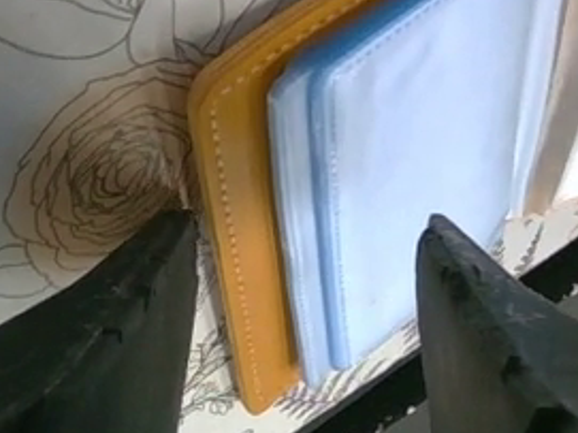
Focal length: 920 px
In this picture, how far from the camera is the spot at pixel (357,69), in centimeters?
13.7 centimeters
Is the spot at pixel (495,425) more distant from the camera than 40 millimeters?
yes
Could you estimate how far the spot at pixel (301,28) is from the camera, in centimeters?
13.2 centimeters
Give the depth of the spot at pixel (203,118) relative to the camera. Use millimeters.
130 millimeters
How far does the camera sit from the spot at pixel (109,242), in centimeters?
14.4 centimeters
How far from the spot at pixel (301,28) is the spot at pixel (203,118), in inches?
0.8 inches
